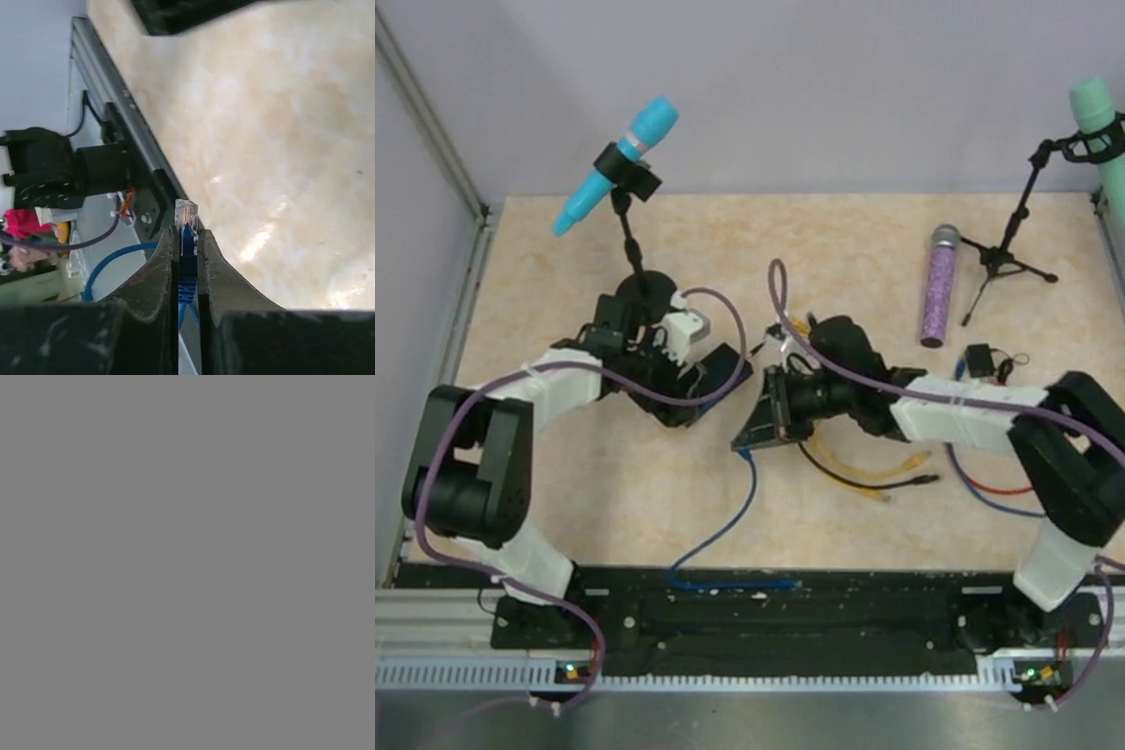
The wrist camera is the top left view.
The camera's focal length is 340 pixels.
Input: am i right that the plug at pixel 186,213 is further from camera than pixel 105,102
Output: No
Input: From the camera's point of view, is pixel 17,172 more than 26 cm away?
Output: Yes
